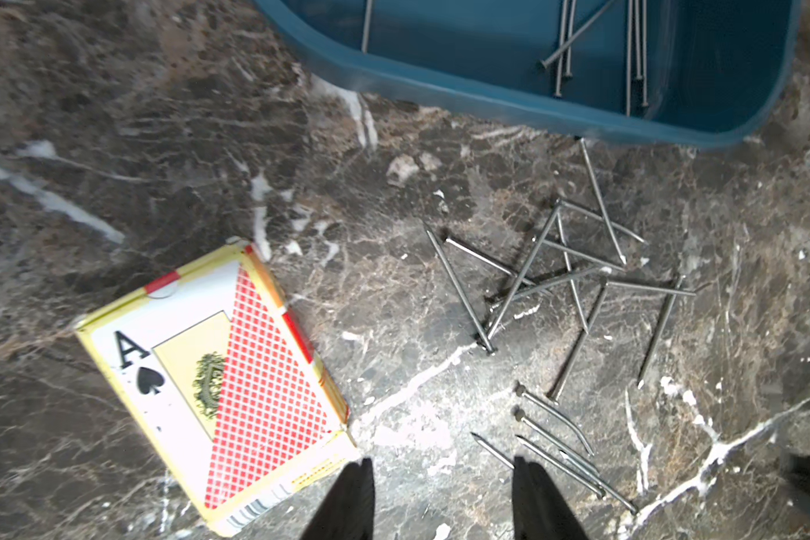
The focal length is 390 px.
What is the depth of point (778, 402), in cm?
29.9
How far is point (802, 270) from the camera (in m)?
0.29
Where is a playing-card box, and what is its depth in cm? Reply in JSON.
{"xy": [218, 379], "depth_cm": 16.1}
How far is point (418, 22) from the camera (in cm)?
19.1
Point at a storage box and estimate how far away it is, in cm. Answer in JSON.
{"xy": [500, 11], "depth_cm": 20.3}
